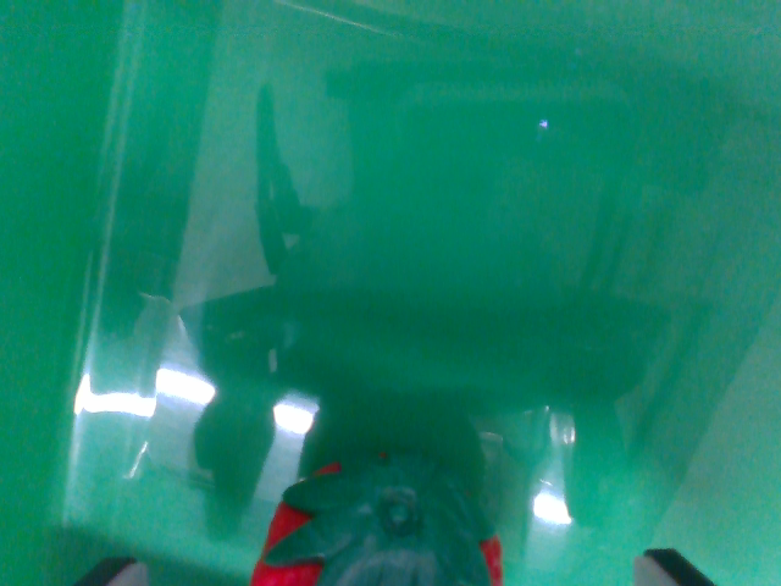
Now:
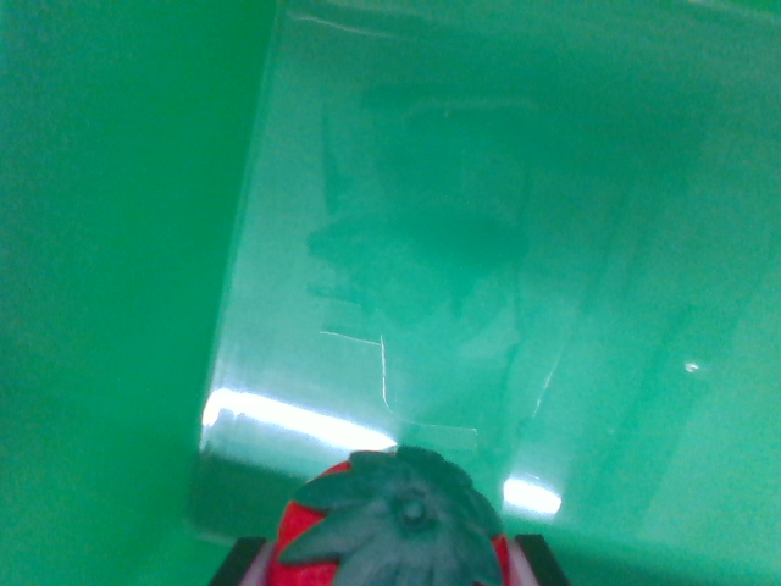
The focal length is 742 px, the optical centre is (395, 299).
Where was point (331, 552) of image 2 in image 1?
moved
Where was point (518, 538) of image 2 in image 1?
on the gripper
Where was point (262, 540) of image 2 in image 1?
on the gripper
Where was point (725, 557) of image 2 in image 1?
out of view
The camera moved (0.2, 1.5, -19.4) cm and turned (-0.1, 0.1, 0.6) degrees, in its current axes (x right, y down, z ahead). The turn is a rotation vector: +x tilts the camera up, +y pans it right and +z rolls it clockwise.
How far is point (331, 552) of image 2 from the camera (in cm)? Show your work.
In image 1: it moved, so can't triangulate
Depth by eye ≈ 12.3 cm
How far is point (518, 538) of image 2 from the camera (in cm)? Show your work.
In image 1: it moves with the camera, so can't triangulate
Depth by eye ≈ 14.7 cm
